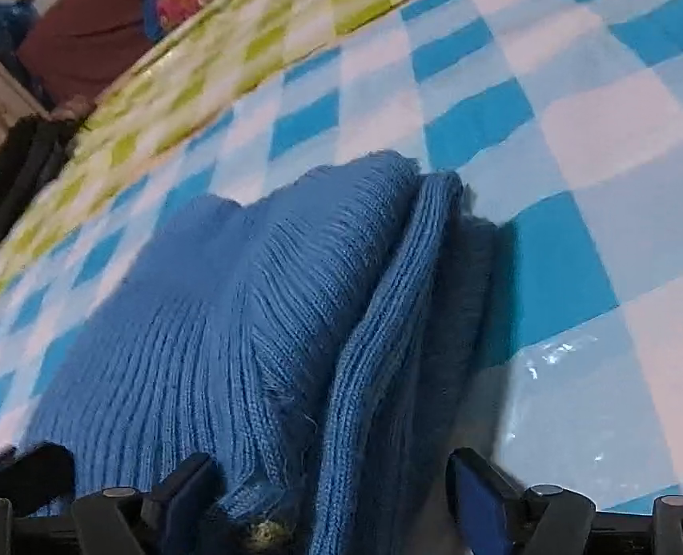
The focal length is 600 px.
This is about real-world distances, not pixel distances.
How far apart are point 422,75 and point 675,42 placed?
16.1 cm

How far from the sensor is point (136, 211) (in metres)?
0.496

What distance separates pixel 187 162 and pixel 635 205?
39.7 centimetres

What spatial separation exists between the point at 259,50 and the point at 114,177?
0.689 feet

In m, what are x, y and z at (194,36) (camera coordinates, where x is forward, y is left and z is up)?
(0.986, 0.258, 0.433)

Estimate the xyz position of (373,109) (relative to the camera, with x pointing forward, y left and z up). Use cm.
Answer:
(35.3, -1.9, 10.2)

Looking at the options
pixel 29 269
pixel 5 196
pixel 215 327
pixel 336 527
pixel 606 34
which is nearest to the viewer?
pixel 336 527

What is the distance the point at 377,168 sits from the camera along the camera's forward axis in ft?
0.614

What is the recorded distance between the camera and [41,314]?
49.5 cm

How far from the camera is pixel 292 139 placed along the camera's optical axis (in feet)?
1.284

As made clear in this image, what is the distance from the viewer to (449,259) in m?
0.175

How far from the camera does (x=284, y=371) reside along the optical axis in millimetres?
141

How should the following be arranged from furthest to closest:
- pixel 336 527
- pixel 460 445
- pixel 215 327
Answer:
pixel 215 327
pixel 460 445
pixel 336 527

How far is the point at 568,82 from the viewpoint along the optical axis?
9.61 inches

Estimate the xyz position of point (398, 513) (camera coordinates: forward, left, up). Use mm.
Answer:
(129, -13, -54)

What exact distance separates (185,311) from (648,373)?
146 millimetres

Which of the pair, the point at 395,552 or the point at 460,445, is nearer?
the point at 395,552

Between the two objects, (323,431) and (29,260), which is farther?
(29,260)

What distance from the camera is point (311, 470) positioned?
131 millimetres

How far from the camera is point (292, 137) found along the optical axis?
394 mm

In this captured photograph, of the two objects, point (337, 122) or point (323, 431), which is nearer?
point (323, 431)

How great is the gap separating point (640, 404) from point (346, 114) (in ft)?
0.930

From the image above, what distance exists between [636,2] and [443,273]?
0.214 meters
